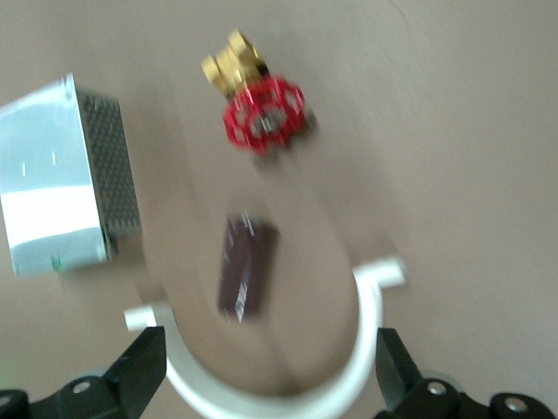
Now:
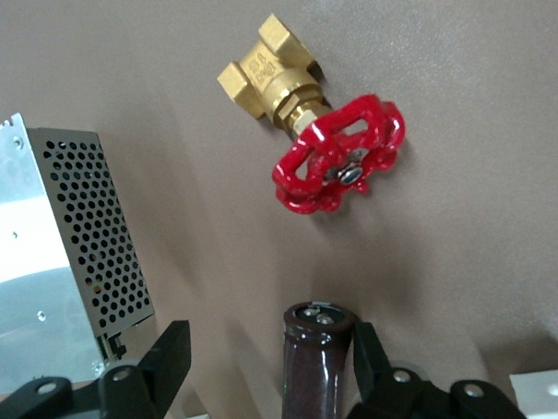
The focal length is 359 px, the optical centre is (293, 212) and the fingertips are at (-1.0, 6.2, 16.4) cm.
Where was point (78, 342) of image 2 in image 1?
[89, 234]
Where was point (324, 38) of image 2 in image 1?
[271, 50]
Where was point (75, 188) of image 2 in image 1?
[100, 132]
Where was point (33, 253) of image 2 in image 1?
[67, 172]
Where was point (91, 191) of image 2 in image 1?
[110, 137]
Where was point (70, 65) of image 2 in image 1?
[107, 52]
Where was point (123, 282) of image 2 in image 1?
[123, 202]
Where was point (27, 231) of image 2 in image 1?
[66, 157]
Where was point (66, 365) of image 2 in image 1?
[78, 250]
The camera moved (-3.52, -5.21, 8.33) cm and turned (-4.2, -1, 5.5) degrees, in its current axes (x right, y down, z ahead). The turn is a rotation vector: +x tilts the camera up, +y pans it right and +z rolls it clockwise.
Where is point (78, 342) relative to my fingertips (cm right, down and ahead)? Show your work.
In image 1: (89, 234)
Lens distortion: small
Without the rotation = (89, 234) rotated by (4.2, 1, -5.5) degrees = (100, 226)
Parallax in y = 226 - 342 = -116 px
Pixels from centre = 226 - 212 = 14 px
Depth = (focal length * move down - pixels from centre * move ahead) / parallax = (359 * (-5.21) - 14 * 8.33) / (-116) = (-1870.39 - 116.62) / (-116) = -1987.01 / (-116) = 17.1 cm
Right of the camera = (x - centre x) * depth / focal length = (78 - 293) * 17.1 / 359 = -10.2 cm
Down from the camera = (y - centre y) * depth / focal length = (342 - 212) * 17.1 / 359 = 6.2 cm
Offset = (right, down, depth) - fingertips = (-10.2, 6.2, 17.1) - (-1.0, 6.2, 16.4) = (-9.2, 0.0, 0.7) cm
If I closed now, would that point be between the fingertips? no
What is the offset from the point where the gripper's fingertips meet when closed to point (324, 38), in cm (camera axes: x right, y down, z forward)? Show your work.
In image 1: (271, 50)
Lens distortion: small
Without the rotation = (271, 50) rotated by (4.2, 1, -5.5) degrees = (259, 20)
Parallax in x = 259 - 324 = -65 px
Pixels from centre = 259 - 293 = -34 px
Depth = (focal length * move right - pixels from centre * move ahead) / parallax = (359 * (-3.52) - (-34) * 8.33) / (-65) = (-1263.68 - (-283.22)) / (-65) = -980.46 / (-65) = 15.1 cm
Right of the camera = (x - centre x) * depth / focal length = (324 - 293) * 15.1 / 359 = 1.3 cm
Down from the camera = (y - centre y) * depth / focal length = (38 - 212) * 15.1 / 359 = -7.3 cm
Offset = (right, down, depth) - fingertips = (1.3, -7.3, 15.1) - (-1.0, 6.2, 16.4) = (2.3, -13.5, -1.3) cm
If I closed now, would that point be between the fingertips? no
